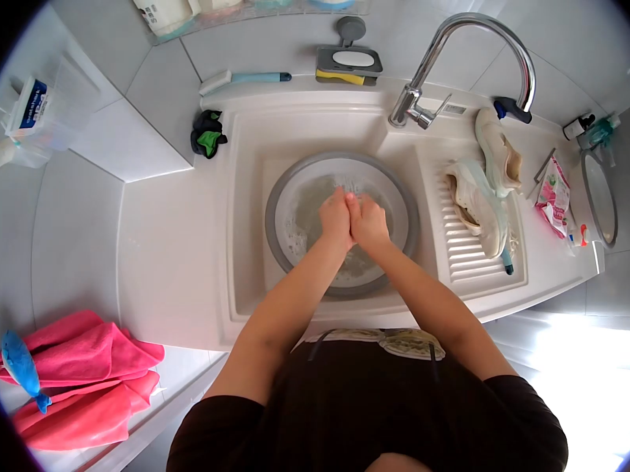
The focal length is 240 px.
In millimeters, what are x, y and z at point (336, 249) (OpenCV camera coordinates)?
(37, 23, 413)

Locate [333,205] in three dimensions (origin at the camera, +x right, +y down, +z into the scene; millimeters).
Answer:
(33, -55, 437)

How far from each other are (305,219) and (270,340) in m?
0.382

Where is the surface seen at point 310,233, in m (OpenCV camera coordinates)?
(-0.012, -0.007, 0.634)

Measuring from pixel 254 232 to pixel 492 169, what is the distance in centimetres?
66.6

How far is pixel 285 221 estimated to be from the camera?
2.073 ft

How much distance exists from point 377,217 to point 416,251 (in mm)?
211

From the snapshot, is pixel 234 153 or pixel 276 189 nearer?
pixel 234 153

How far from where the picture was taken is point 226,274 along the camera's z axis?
46.5 cm

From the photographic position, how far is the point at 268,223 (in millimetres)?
584

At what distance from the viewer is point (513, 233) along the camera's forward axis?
0.504 m

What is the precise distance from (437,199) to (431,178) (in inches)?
2.28

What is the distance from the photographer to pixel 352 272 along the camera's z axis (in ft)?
2.048

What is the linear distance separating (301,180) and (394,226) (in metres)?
0.287

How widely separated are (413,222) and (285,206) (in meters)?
0.337

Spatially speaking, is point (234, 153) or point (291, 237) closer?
point (234, 153)

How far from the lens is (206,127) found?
0.473 metres

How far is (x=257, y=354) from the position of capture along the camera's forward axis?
0.923 feet

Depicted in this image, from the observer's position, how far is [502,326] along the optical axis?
3.692 ft

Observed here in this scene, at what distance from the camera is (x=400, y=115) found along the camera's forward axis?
504 mm
